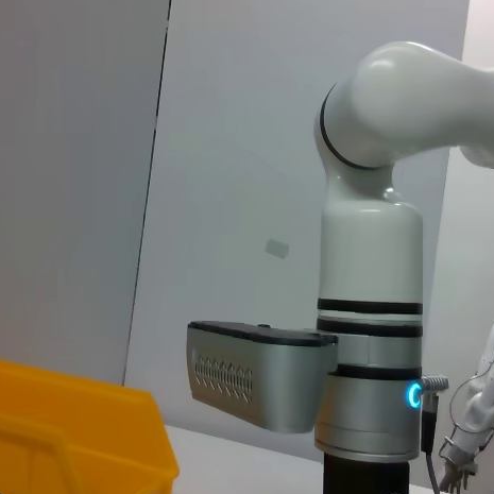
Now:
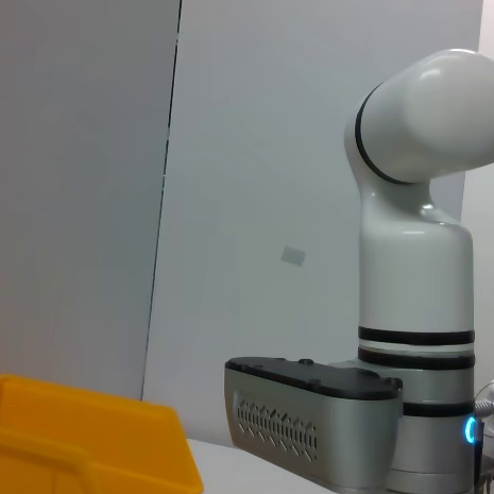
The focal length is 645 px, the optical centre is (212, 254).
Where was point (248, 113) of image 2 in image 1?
[234, 105]
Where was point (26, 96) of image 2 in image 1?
[12, 81]
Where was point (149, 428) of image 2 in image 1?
[127, 412]
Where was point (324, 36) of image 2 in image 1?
[311, 31]
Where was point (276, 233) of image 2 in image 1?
[260, 225]
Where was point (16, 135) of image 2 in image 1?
[1, 120]
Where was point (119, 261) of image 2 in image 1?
[103, 249]
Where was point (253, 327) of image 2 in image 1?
[234, 318]
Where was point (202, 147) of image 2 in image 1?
[188, 138]
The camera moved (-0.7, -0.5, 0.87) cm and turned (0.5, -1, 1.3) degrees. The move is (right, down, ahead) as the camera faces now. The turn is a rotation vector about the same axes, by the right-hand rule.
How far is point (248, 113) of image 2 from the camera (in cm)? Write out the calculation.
Match in image 1: (234, 105)
Lens distortion: small
Corrected for the turn = (234, 105) rotated by (-0.5, 1, -1.3) degrees = (242, 110)
Disparity in x = 242 − 248 = -6 px, too small to triangulate
Depth by eye ≈ 88.6 cm
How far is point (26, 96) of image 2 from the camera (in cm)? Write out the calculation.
Match in image 1: (12, 81)
Lens distortion: small
Corrected for the turn = (12, 81) rotated by (-0.5, 1, -1.3) degrees = (21, 92)
Disparity in x = 21 − 26 = -5 px, too small to triangulate
Depth by eye ≈ 62.5 cm
